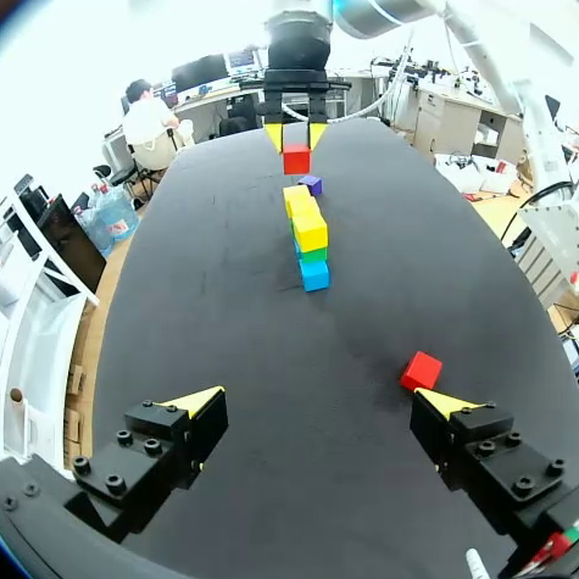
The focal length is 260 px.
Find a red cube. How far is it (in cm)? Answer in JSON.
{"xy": [421, 374], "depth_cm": 22.7}
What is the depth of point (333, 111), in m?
2.354
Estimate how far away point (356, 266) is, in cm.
34.3
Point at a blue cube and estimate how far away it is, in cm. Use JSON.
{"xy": [315, 273], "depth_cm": 30.2}
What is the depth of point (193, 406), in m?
0.086
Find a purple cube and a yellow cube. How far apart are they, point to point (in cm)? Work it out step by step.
Purple cube: pixel (318, 189), depth ≈ 43.2 cm
Yellow cube: pixel (310, 226), depth ≈ 26.0 cm
Offset in the image plane ≈ 12.1 cm
Depth offset = 43.2 − 26.0 = 17.2 cm
Total distance = √(offset in the image plane² + depth offset²) = √(12.1² + 17.2²) = 21.0 cm
